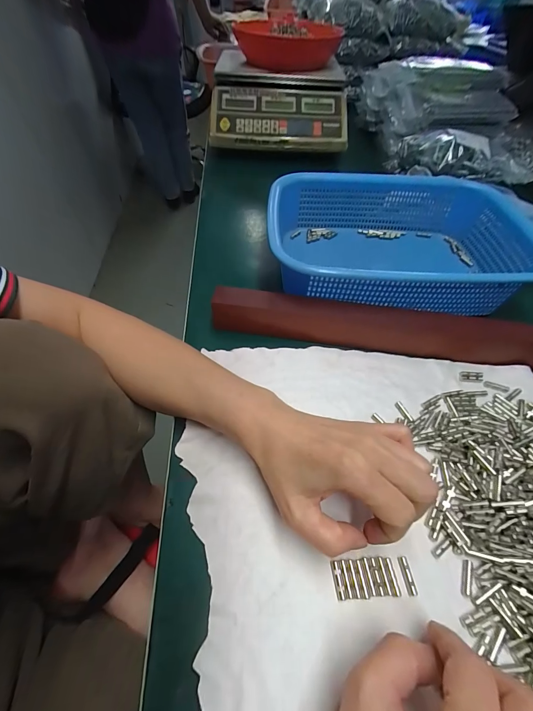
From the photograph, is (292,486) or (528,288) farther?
(528,288)

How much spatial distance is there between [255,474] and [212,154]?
23.04 inches

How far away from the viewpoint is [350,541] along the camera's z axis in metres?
0.180

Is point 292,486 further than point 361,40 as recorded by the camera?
No

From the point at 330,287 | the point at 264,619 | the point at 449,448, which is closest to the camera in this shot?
the point at 264,619

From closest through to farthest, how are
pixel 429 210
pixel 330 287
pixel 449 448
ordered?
pixel 449 448 → pixel 330 287 → pixel 429 210

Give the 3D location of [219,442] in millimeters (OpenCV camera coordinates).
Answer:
(-38, 70, 245)

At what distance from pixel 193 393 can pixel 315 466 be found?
102 millimetres

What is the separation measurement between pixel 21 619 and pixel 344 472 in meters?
0.381

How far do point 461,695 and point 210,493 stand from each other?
16.0cm

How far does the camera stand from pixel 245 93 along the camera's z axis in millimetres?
552

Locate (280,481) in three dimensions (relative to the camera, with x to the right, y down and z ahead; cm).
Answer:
(0.9, 8.0, 19.1)

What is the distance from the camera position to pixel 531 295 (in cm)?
38.2

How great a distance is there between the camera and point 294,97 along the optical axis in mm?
570

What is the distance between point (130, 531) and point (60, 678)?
166 mm

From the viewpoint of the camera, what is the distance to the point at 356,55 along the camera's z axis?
0.781 meters

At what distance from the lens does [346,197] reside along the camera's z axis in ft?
1.345

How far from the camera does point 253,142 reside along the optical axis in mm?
552

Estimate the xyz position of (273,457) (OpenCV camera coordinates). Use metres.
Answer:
(0.005, 0.067, 0.196)

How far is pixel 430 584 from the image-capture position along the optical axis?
0.192 meters

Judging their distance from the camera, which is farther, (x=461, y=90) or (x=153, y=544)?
(x=461, y=90)

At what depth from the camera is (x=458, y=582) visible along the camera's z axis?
0.193m

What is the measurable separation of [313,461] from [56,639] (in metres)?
0.364
